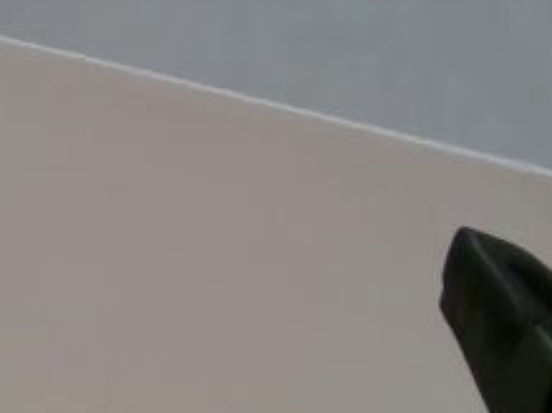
Which is the closer of the two, the point at (86, 406) or the point at (255, 343)? Format: JSON Answer: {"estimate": "point at (86, 406)"}
Estimate the camera's range to the point at (422, 258). [cm] Format: JSON Answer: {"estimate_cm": 50}
distance from camera to the point at (366, 406) (cm)? Format: JSON Answer: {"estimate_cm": 40}
Of the point at (44, 293) and the point at (255, 26), which lies nearer to the camera? Format: JSON Answer: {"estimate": "point at (44, 293)"}
What's the camera's distance to the point at (28, 28) (cm)? Format: JSON Answer: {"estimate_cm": 69}
Estimate, in the real 3D scene, the distance from the point at (255, 26) to the point at (86, 406). [cm] Format: JSON Answer: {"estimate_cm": 43}
